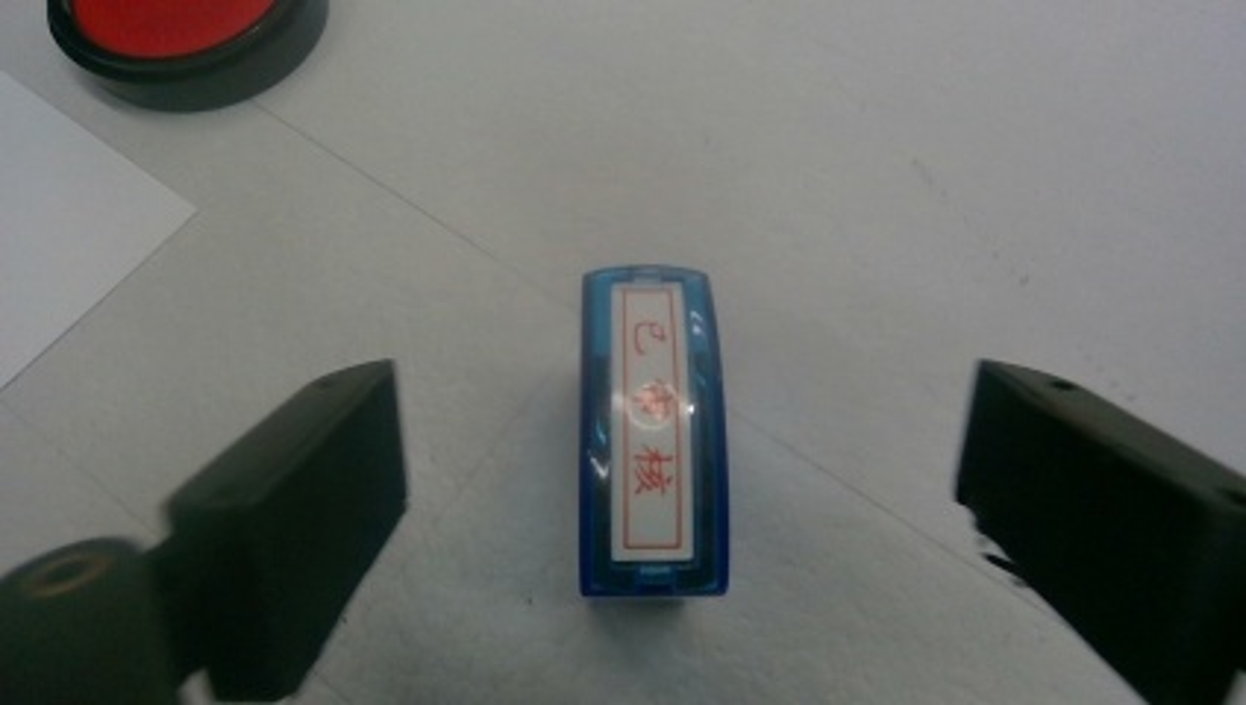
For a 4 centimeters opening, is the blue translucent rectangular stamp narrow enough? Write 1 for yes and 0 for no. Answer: 1
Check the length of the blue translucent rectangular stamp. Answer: The longest side of the blue translucent rectangular stamp is approximately 4.6 centimeters.
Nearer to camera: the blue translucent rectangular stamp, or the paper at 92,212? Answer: The blue translucent rectangular stamp and the paper at 92,212 differ in depth, and the closer of them is the blue translucent rectangular stamp.
